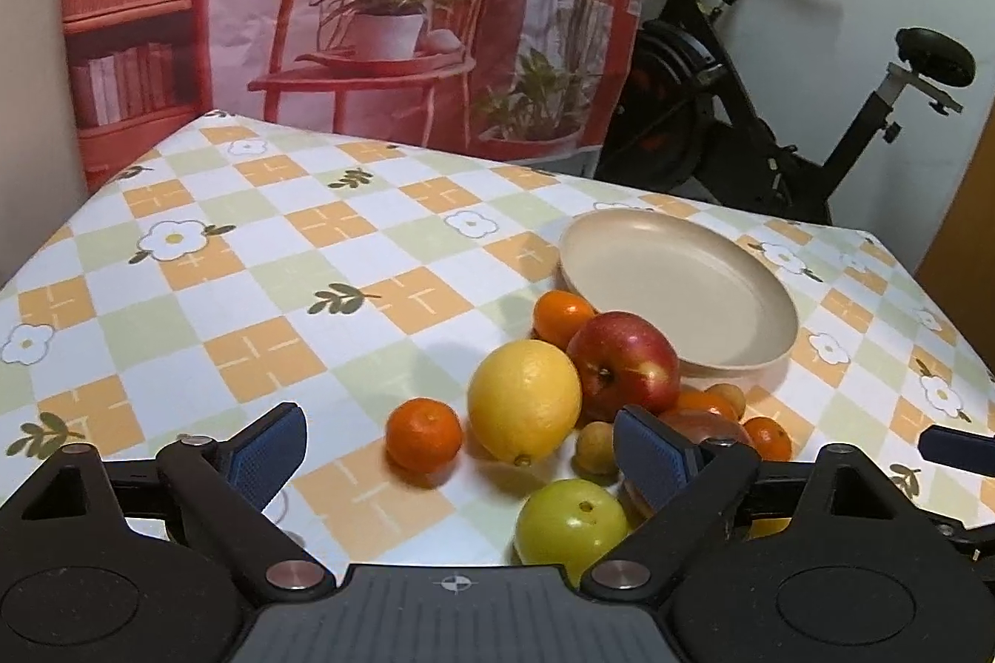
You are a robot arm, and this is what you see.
**Question:** If the robot picked up the beige plate located at 729,320, which horizontal direction would it need to carry it to reach the lemon located at 524,394?
**Answer:** left

**Question:** Against the exercise bike located at 668,136, is the beige plate located at 729,320 nearer to or farther from the camera? Reply closer or farther.
**Answer:** closer

**Question:** Check this for me: is the lemon located at 524,394 narrower than 2.9 centimetres? Yes or no?
**Answer:** No

**Question:** Which way does the exercise bike located at 668,136 need to move relative to the camera to reach the lemon located at 524,394, farther or closer?
**Answer:** closer

